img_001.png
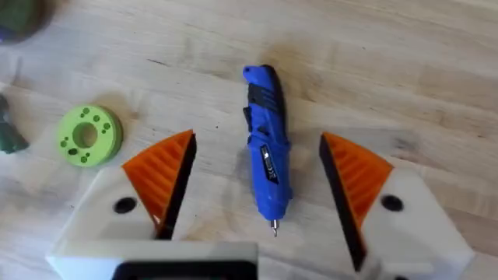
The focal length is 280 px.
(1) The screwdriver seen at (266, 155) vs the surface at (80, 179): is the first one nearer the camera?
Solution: Yes.
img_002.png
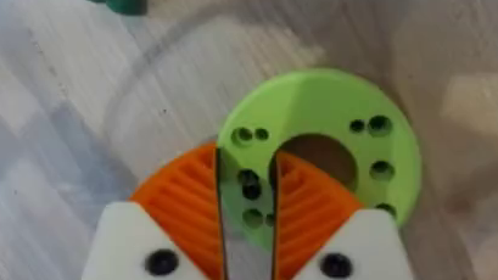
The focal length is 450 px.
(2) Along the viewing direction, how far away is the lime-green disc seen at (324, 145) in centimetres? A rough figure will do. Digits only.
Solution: 20
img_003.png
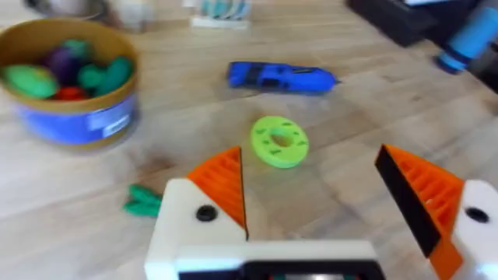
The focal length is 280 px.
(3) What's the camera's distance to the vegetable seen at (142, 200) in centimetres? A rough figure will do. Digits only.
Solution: 32
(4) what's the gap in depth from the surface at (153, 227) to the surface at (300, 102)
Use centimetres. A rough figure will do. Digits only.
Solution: 21
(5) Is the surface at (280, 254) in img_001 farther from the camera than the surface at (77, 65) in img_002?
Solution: Yes.
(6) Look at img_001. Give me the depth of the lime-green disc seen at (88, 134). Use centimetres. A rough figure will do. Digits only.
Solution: 42
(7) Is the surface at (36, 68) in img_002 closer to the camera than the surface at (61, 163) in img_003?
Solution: Yes.
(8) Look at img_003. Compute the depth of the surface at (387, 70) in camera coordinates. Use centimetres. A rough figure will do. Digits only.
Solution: 71
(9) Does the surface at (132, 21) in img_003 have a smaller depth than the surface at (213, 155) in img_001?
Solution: No.
